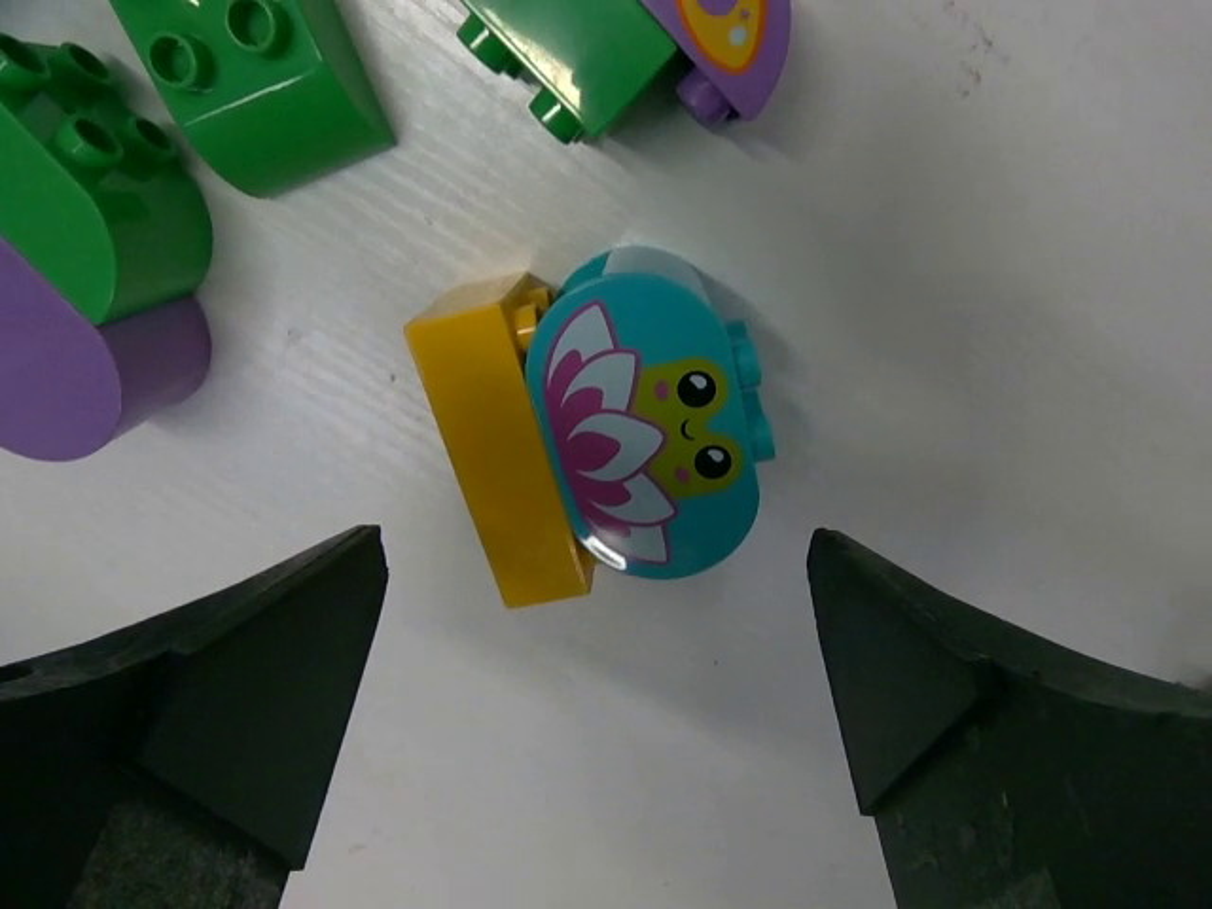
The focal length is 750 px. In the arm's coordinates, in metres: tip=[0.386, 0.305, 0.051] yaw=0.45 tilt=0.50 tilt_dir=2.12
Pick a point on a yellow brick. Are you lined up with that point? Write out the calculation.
Yellow brick: at (491, 466)
Going straight down, the gripper lands at: (593, 542)
Gap right in the picture ~ -0.020 m
Gap up in the picture ~ 0.016 m
Picture right, in the arm's axes = (cos(yaw), sin(yaw)) = (cos(0.45), sin(0.45)) = (0.900, 0.435)
Picture up, in the arm's axes = (-sin(yaw), cos(yaw)) = (-0.435, 0.900)
Move = gap right * picture right + gap up * picture up = -0.020 * (0.900, 0.435) + 0.016 * (-0.435, 0.900) = (-0.025, 0.006) m
Target = tip + move = (0.386, 0.305) + (-0.025, 0.006) = (0.361, 0.311) m
Length of the move = sqrt((-0.025)**2 + 0.006**2) = 0.026 m
Lined up (within 0.02 m)? 0.026 >= 0.02, so no
